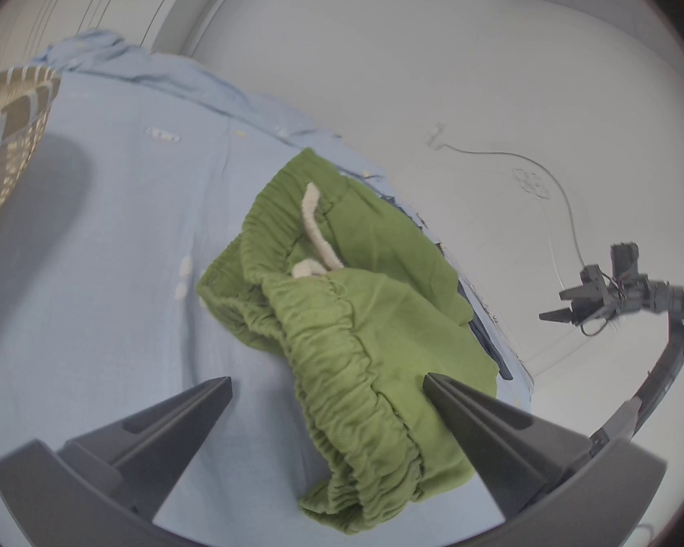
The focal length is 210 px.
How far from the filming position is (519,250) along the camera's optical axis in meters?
0.759

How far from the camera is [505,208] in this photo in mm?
818

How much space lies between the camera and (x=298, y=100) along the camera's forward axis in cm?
118.1

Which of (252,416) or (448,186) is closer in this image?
(252,416)

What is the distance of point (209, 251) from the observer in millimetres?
139

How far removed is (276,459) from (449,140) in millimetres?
1499

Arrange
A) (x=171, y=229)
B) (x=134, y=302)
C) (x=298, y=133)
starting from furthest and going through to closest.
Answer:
(x=298, y=133) > (x=171, y=229) > (x=134, y=302)

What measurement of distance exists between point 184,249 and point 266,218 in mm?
78

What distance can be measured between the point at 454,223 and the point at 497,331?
0.562 metres

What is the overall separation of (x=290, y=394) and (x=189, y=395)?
0.065 m

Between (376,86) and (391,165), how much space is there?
0.641 m

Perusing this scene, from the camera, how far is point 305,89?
1139 millimetres

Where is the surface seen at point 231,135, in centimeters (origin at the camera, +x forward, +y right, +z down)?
(31.4, -19.9, -25.6)

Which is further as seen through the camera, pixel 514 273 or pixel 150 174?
pixel 514 273

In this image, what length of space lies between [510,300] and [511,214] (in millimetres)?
387

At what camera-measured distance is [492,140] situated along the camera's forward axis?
873mm

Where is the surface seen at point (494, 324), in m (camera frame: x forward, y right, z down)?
(0.756, 0.634, 0.207)

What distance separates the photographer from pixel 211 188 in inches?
7.32

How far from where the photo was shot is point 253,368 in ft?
0.359

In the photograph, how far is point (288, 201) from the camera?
0.104 metres

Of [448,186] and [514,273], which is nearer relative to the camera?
[514,273]

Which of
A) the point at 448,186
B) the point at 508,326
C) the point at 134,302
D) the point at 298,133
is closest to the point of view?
the point at 134,302

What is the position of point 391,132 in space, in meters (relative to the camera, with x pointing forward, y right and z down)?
(1.449, 0.396, -1.102)
